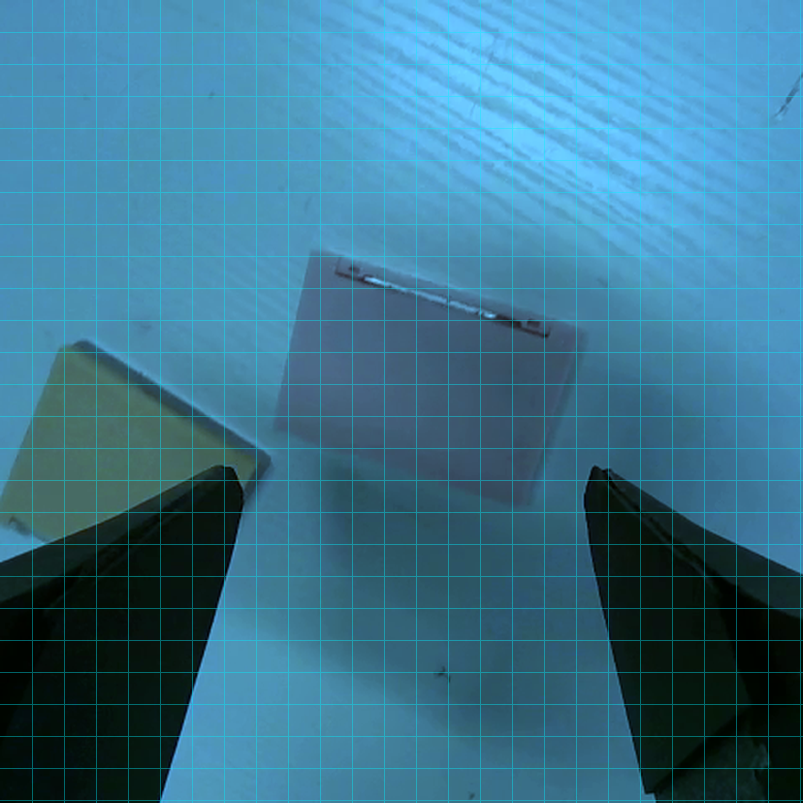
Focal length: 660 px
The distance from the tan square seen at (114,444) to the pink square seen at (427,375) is 97 millimeters.
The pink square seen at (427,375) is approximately 52 millimeters in width.
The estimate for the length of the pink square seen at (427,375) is 76 millimeters.
